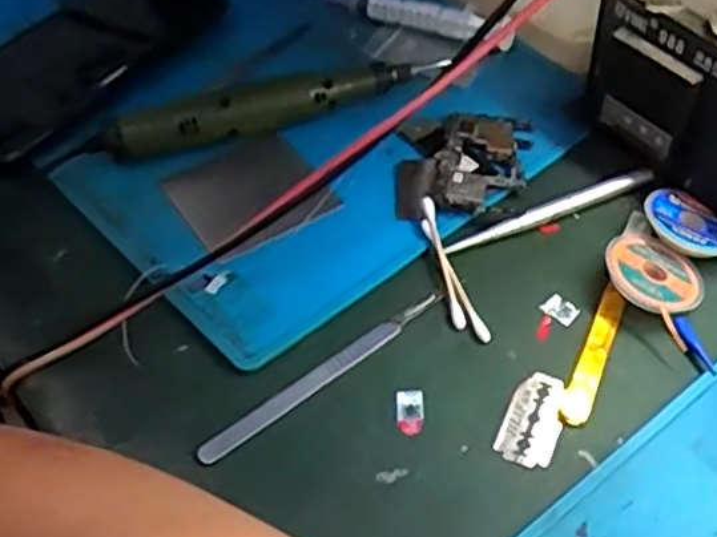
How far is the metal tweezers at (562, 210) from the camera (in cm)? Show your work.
Edge pixels: (445, 251), (652, 172)
Physical size parallel to the image plane ~ 10.6 cm
Size in the image = sqrt((652 - 445)**2 + (251 - 172)**2) = 222 px
Focal length ~ 840 px
Distance = focal length * physical size / size in the image = 840 * 10.6 / 222 = 40.1 cm
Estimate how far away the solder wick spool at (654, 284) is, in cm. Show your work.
Edge pixels: (614, 237), (686, 350)
Physical size parallel to the image plane ~ 5.9 cm
Size in the image = sqrt((686 - 614)**2 + (350 - 237)**2) = 134 px
Distance = focal length * physical size / size in the image = 840 * 5.9 / 134 = 37.0 cm
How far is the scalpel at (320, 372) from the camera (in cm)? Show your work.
Edge pixels: (198, 461), (441, 295)
Physical size parallel to the image plane ~ 12.1 cm
Size in the image = sqrt((441 - 198)**2 + (461 - 295)**2) = 294 px
Distance = focal length * physical size / size in the image = 840 * 12.1 / 294 = 34.6 cm
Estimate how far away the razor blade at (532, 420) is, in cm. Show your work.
Edge pixels: (551, 376), (517, 465)
Physical size parallel to the image plane ~ 3.8 cm
Size in the image = sqrt((551 - 517)**2 + (465 - 376)**2) = 95 px
Distance = focal length * physical size / size in the image = 840 * 3.8 / 95 = 33.6 cm
